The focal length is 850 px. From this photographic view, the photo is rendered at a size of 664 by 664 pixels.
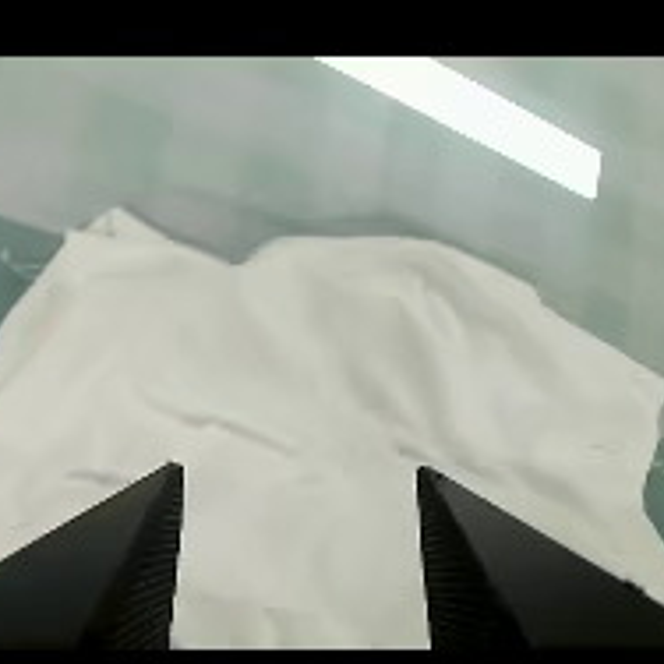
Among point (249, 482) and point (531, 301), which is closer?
point (249, 482)

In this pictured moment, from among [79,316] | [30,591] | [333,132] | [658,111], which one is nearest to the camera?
[30,591]

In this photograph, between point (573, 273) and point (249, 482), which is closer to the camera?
point (249, 482)

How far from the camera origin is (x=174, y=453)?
1.191ft

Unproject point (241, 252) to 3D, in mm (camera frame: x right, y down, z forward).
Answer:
(-42, -37, 402)

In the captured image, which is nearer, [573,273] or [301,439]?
[301,439]

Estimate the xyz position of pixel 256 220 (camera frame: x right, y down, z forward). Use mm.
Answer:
(-36, -53, 409)

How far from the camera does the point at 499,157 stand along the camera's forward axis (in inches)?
19.91

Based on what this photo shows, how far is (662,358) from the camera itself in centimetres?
54.8

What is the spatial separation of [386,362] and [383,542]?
90 mm

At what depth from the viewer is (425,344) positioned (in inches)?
17.66

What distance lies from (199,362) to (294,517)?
0.276 ft

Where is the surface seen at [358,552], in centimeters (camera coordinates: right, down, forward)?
(1.3, 10.6, 40.2)

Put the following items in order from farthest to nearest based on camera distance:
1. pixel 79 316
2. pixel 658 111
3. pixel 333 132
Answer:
pixel 658 111
pixel 333 132
pixel 79 316

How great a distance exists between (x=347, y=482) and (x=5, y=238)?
18.9 cm

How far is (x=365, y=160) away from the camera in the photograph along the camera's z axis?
0.45 m

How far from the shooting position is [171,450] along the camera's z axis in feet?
1.19

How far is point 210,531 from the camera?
365 millimetres

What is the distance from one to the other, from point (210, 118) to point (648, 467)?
0.33 meters

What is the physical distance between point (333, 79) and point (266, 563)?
0.25 metres

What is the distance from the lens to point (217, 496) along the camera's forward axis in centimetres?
37.0

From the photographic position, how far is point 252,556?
1.225 feet

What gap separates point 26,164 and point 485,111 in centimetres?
27.2
